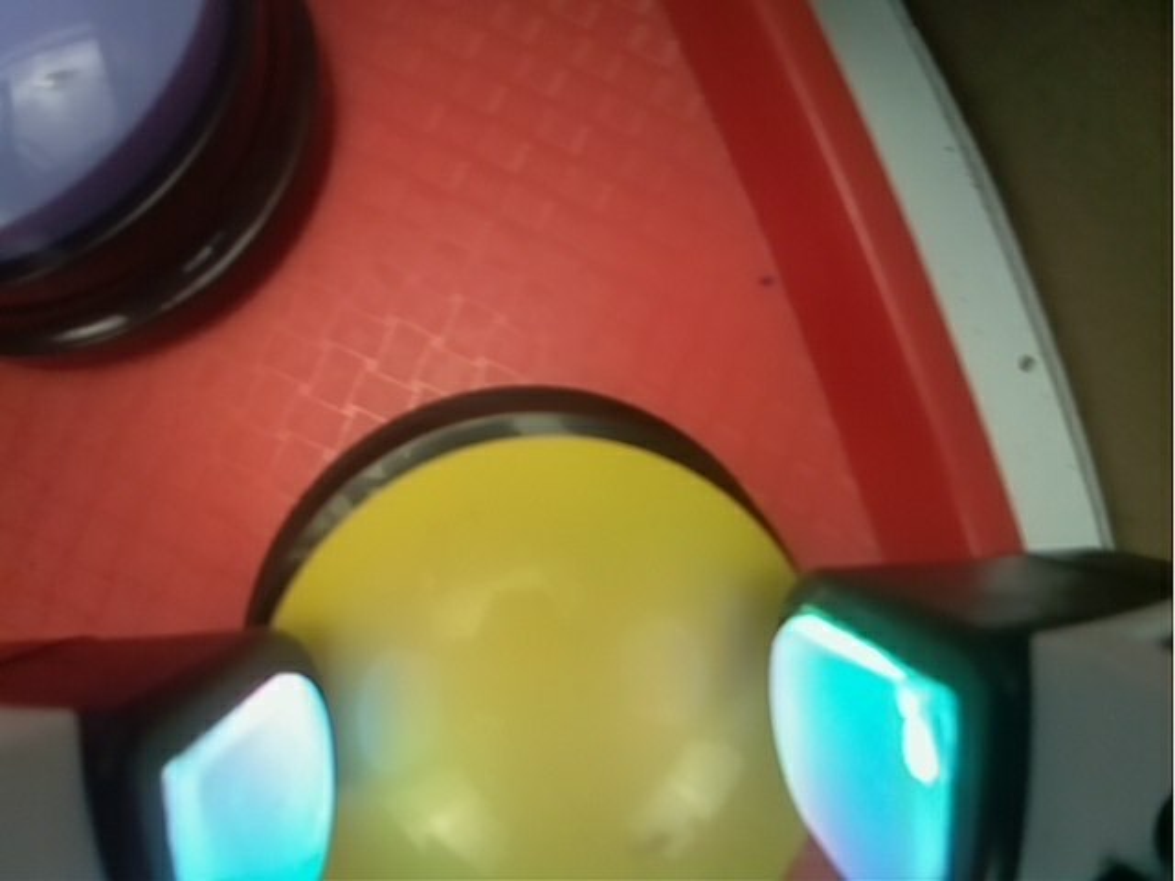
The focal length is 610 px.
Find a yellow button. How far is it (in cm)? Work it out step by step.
Location: (537, 624)
Endpoints: (316, 657), (766, 657)
Size in pixels = 766 - 316 = 450 px
Physical size ≈ 5.1 cm
Distance from the camera = focal length * physical size / size in pixels = 610 * 5.1 / 450 = 6.9 cm
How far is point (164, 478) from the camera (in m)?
0.096
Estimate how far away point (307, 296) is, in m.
0.100
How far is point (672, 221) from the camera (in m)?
0.109
